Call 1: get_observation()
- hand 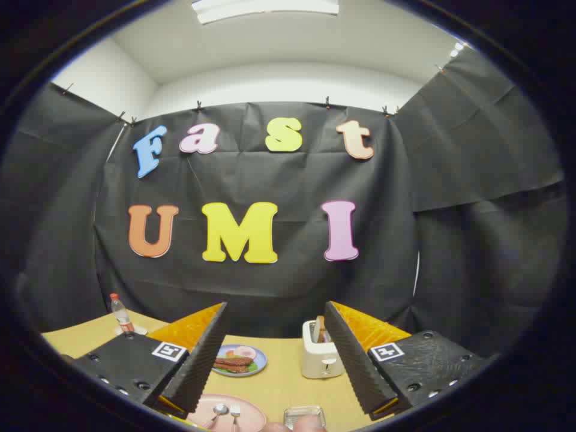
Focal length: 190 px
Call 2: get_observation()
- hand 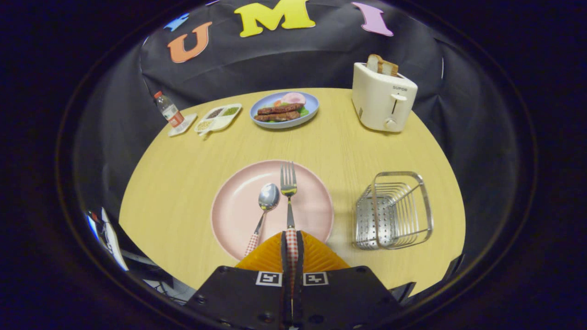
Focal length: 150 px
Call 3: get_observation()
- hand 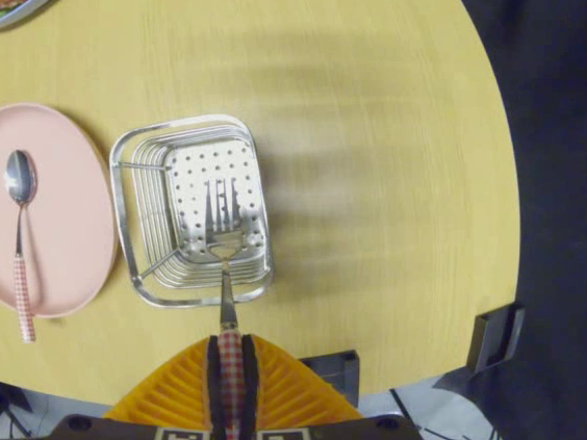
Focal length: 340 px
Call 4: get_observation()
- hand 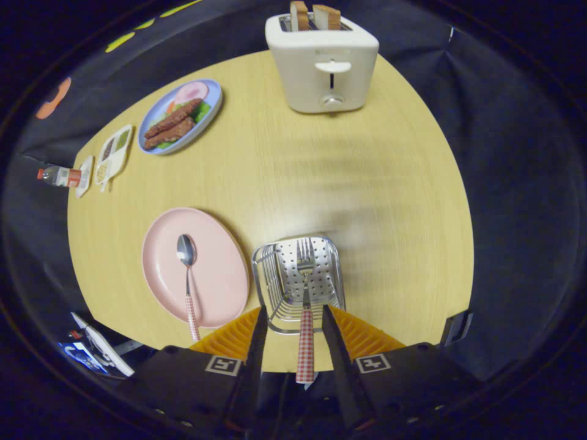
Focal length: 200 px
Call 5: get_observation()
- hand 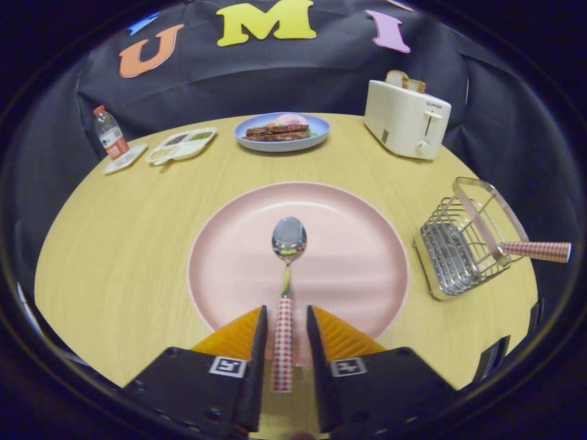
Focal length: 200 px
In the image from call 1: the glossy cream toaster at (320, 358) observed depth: 13.5 in
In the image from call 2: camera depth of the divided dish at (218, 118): 17.2 in
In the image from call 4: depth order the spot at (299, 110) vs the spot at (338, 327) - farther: the spot at (299, 110)
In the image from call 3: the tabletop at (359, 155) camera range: 10.6 in
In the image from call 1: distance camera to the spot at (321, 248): 32.6 in
